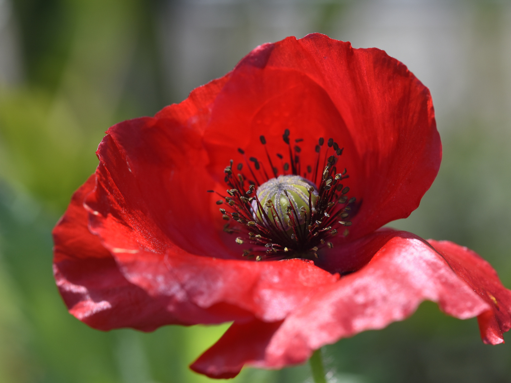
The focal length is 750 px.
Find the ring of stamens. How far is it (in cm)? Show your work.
Pixel: (294, 219)
Endpoints: (224, 219), (348, 188)
Size in pixels = sqrt((348 - 224)^2 + (219 - 188)^2) = 128 px
Real size ≈ 2.2 cm
Depth = focal length * real size / size in pixels = 750 * 2.2 / 128 = 12.9 cm
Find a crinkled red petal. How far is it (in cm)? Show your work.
Pixel: (366, 303)
Endpoints: (192, 365), (486, 263)
Size in pixels = sqrt((486 - 192)^2 + (365 - 263)^2) = 311 px
Real size ≈ 4.0 cm
Depth = focal length * real size / size in pixels = 750 * 4.0 / 311 = 9.6 cm
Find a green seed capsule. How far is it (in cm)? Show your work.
Pixel: (284, 199)
Endpoints: (254, 211), (315, 189)
Size in pixels = sqrt((315 - 254)^2 + (211 - 189)^2) = 65 px
Real size ≈ 1.1 cm
Depth = focal length * real size / size in pixels = 750 * 1.1 / 65 = 12.7 cm
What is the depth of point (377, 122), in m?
0.12
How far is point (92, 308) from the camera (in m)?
0.11
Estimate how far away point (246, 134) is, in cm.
13.1
